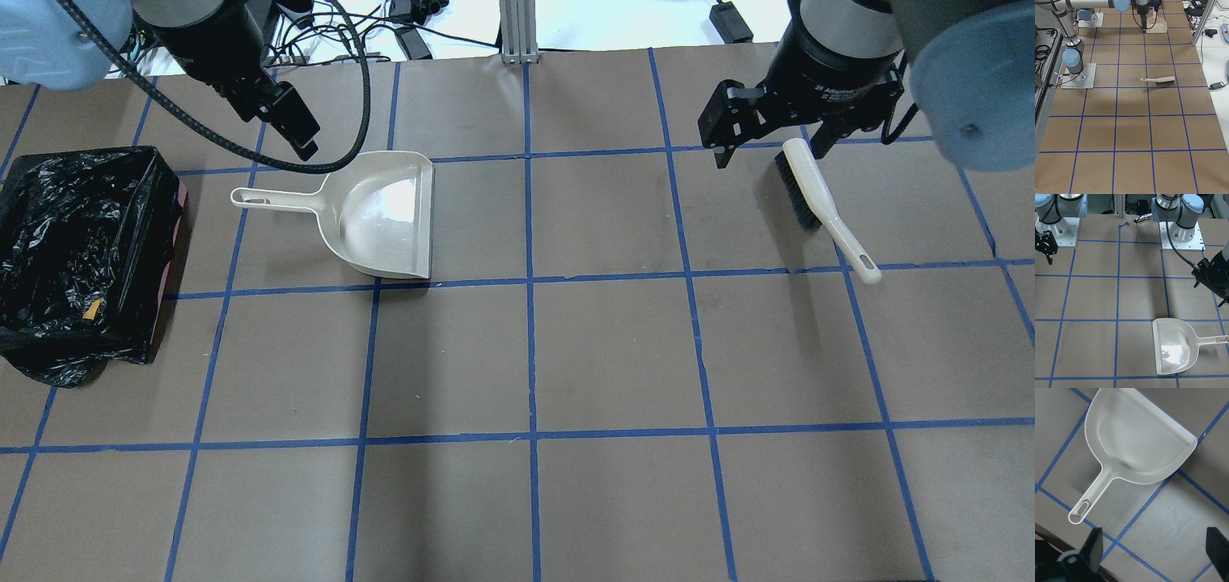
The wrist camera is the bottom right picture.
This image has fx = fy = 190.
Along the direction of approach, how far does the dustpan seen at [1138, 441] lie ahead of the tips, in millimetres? The dustpan seen at [1138, 441] is 290 mm ahead.
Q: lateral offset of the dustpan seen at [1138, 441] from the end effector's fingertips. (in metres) Estimate: 0.025 m left.
